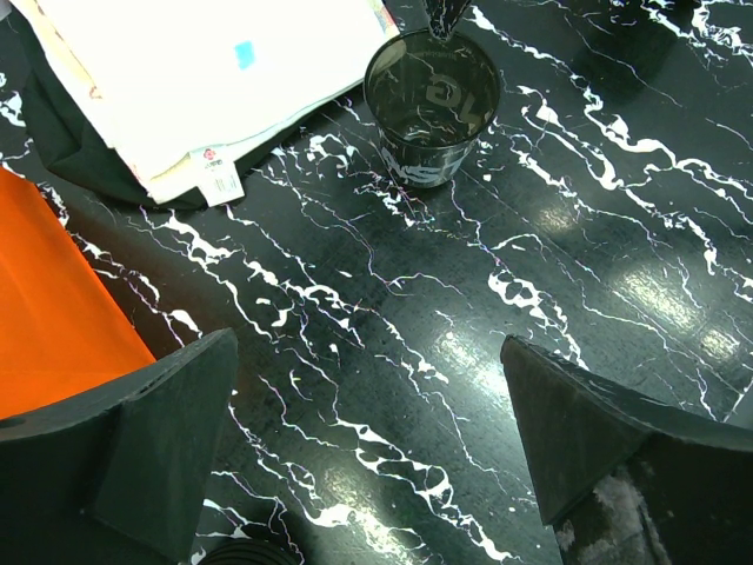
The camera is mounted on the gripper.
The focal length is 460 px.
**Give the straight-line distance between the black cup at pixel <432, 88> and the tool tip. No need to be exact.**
roughly 11 in

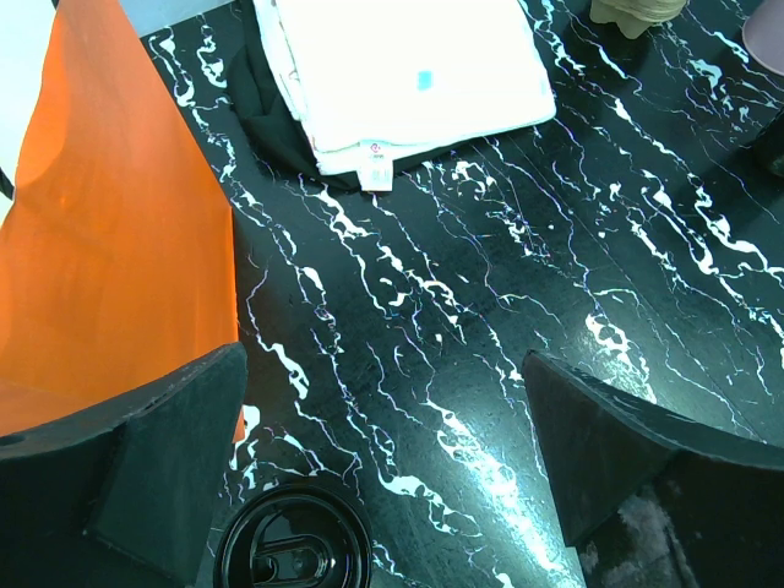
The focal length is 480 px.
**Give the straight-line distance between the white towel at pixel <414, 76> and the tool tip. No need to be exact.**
roughly 16 in

